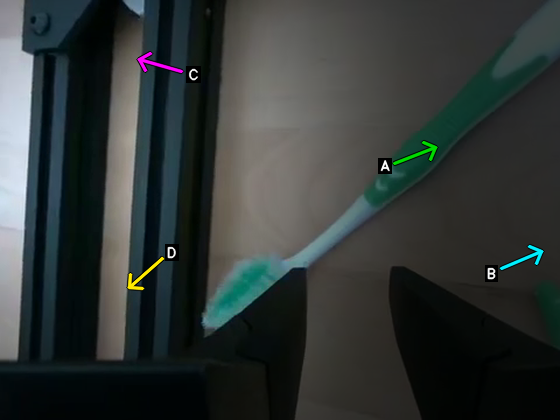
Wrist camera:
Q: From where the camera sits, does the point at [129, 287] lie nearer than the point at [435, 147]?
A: No.
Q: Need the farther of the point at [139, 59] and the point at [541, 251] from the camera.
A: I'd go with the point at [139, 59].
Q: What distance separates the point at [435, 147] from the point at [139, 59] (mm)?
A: approx 133 millimetres
